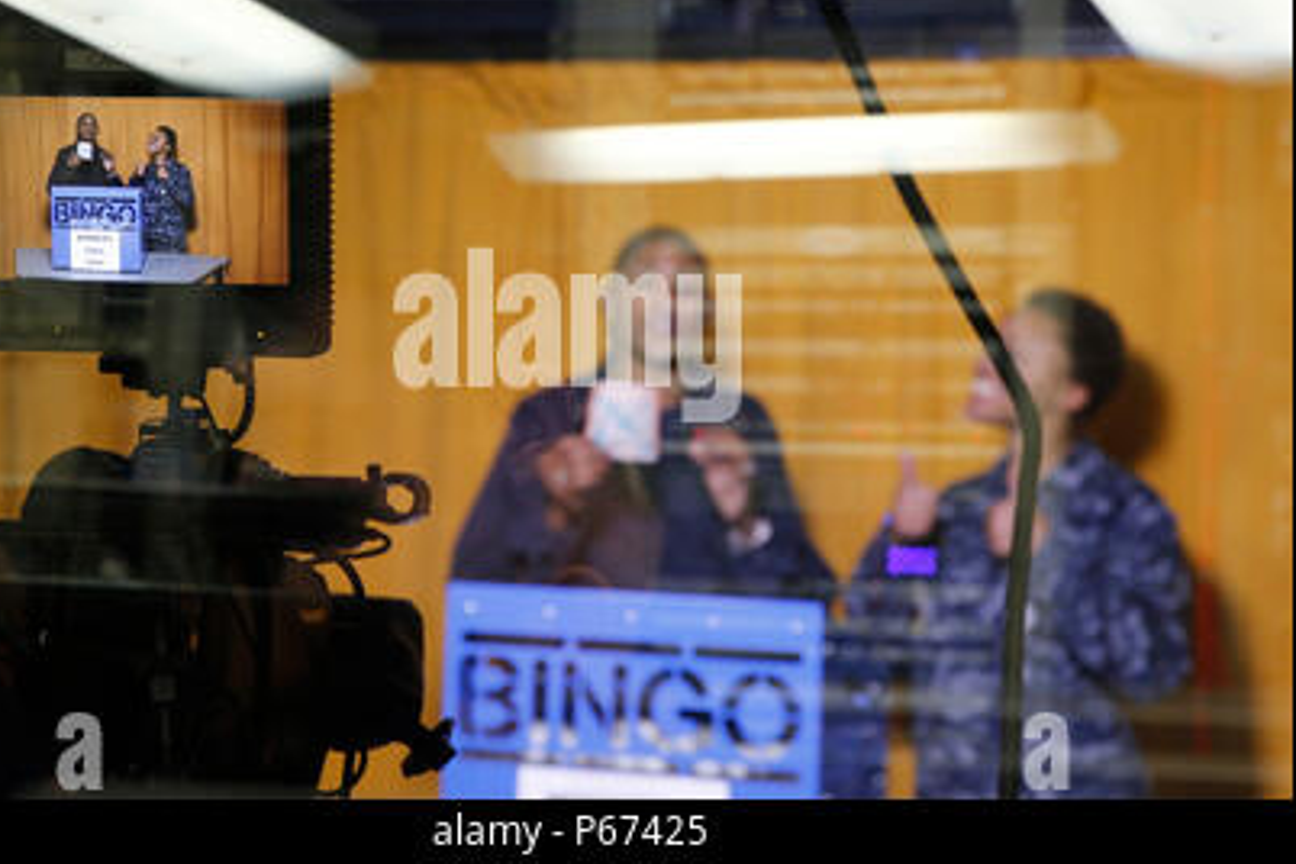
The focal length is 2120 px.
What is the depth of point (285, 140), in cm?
207.7
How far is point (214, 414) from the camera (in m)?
2.132
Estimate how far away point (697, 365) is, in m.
2.196
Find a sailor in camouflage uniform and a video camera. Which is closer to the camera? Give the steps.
Sailor in camouflage uniform: pixel (1068, 601), depth ≈ 317.5 cm
Video camera: pixel (188, 504), depth ≈ 212.7 cm
Comparison: 212.7 < 317.5
Closer to the camera: video camera
